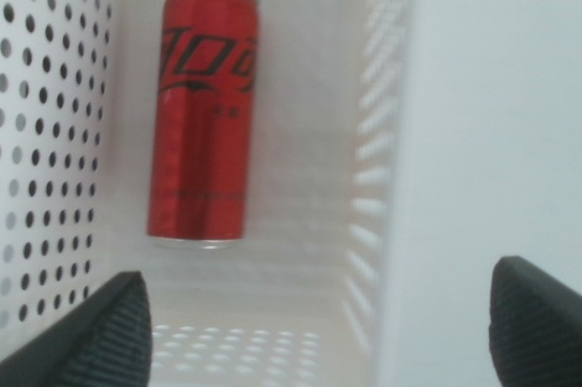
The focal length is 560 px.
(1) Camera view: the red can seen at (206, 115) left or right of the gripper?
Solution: Left!
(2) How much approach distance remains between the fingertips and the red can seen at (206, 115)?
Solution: That'd be 170 millimetres.
